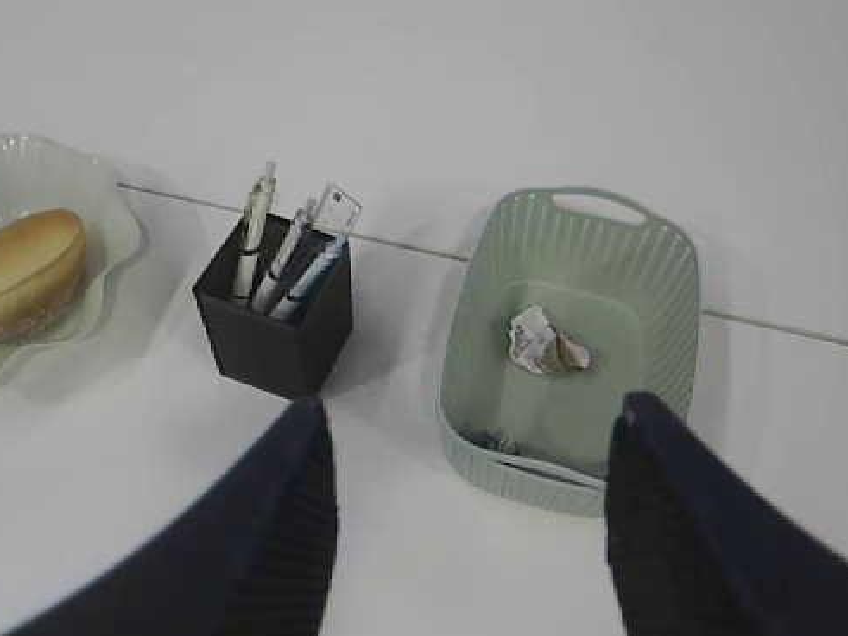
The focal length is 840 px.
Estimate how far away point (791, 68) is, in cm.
84.0
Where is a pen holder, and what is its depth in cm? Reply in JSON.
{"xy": [275, 313], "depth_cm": 54.8}
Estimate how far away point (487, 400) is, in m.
0.598
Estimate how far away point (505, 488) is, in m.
0.532
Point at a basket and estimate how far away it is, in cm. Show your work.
Position in the image: (491, 381)
Edges: (539, 505), (608, 194)
Apparent size = √((608 − 539)² + (505 − 194)²) = 319 px
Actual size ≈ 22.9 cm
Distance = focal length × actual size / apparent size = 840 × 22.9 / 319 = 60.3 cm
